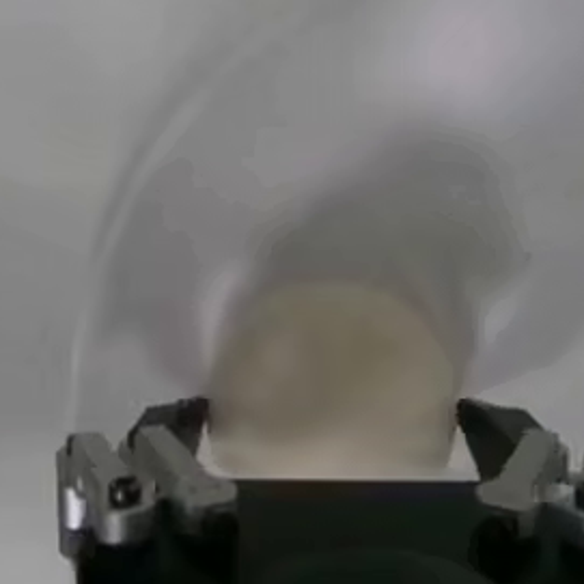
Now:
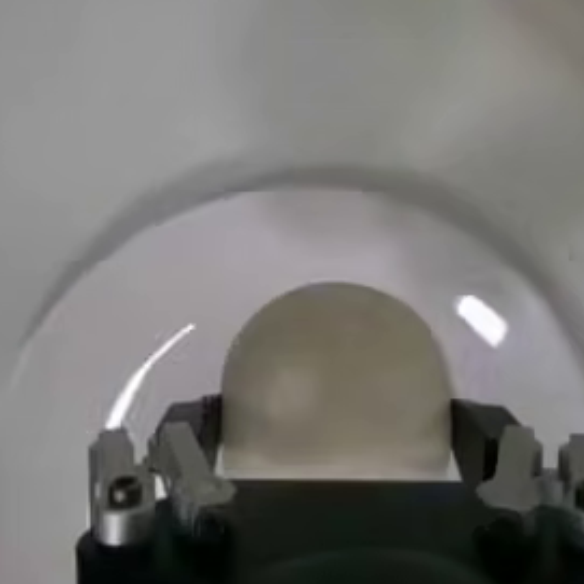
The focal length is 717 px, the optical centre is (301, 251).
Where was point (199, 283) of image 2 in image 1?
[301, 152]
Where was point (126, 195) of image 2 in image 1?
[166, 66]
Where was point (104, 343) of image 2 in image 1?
[194, 271]
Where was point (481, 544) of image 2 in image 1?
on the gripper
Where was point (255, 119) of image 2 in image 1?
out of view
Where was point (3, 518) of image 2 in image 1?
hidden
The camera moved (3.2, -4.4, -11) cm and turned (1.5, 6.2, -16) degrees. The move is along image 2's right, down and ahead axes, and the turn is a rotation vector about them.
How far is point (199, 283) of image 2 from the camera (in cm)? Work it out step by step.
Match in image 1: (301, 152)
Lens distortion: small
Without the rotation = (301, 152) rotated by (-1.5, -6.2, 16) degrees = (249, 164)
Parallax in y = 164 − 283 = -119 px
Pixels from centre = 164 − 251 = -87 px
Depth = (focal length × move down − pixels from centre × move ahead) / parallax = (717 × (-4.4) − (-87) × (-11)) / (-119) = (-3154.8 − 957) / (-119) = -4111.8 / (-119) = 34.6 cm
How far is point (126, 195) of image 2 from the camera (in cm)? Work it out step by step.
Match in image 1: (166, 66)
Lens distortion: small
Without the rotation = (166, 66) rotated by (-1.5, -6.2, 16) degrees = (141, 40)
Parallax in y = 40 − 195 = -155 px
Pixels from centre = 40 − 251 = -211 px
Depth = (focal length × move down − pixels from centre × move ahead) / parallax = (717 × (-4.4) − (-211) × (-11)) / (-155) = (-3154.8 − 2321) / (-155) = -5475.8 / (-155) = 35.3 cm
